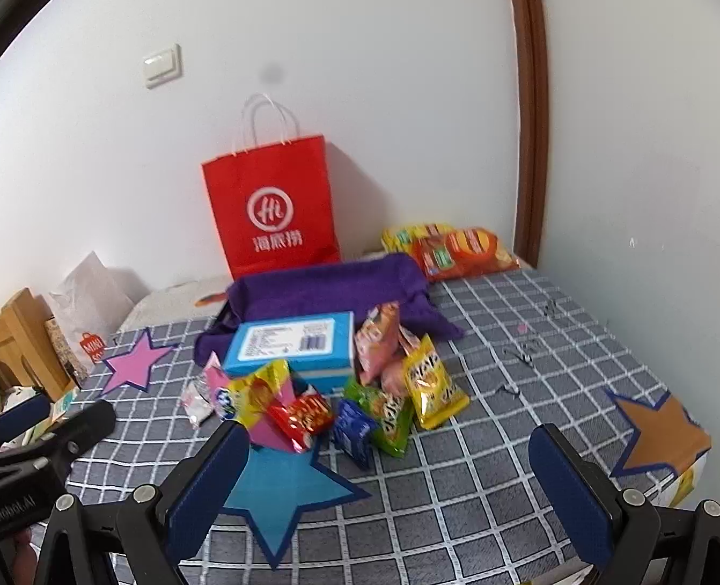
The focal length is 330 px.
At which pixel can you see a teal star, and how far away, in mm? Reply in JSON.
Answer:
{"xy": [281, 496], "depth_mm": 257}

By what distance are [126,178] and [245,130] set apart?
0.31 metres

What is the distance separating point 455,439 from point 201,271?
68.9 centimetres

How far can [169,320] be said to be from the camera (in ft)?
1.93

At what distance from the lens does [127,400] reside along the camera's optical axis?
0.39 metres

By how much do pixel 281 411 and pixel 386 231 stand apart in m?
0.51

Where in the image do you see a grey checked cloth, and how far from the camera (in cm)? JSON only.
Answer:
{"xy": [490, 447], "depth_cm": 27.4}

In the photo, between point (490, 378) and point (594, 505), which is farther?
point (490, 378)

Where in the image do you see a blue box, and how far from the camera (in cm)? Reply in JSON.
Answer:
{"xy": [297, 345], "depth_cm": 37.2}

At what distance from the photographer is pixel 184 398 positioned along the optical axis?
371 millimetres

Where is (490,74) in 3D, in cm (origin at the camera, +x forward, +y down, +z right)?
(59.3, -51.0, 27.9)

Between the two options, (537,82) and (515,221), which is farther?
(515,221)

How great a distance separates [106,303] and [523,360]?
2.794 feet

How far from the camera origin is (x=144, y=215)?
0.65 m

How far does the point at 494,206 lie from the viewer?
759 millimetres

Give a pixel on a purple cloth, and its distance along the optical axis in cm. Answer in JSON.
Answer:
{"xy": [329, 286], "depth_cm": 60.3}

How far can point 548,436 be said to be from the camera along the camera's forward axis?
86 millimetres

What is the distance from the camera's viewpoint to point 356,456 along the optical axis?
0.28 meters

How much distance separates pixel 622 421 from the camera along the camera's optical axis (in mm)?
258

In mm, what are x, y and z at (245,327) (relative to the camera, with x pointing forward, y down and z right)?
(418, 43, -152)

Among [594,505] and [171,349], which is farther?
[171,349]
